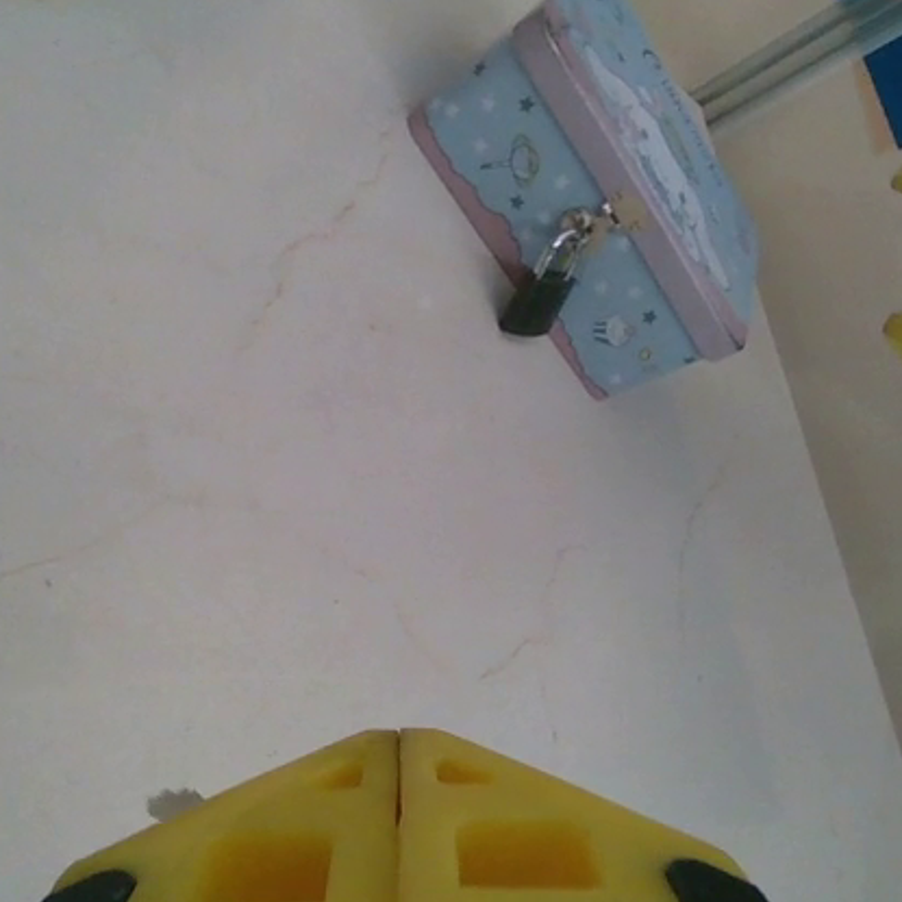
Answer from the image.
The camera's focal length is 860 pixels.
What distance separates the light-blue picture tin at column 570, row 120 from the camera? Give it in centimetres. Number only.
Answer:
34.8
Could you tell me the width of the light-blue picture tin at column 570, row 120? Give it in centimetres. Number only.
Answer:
16.5
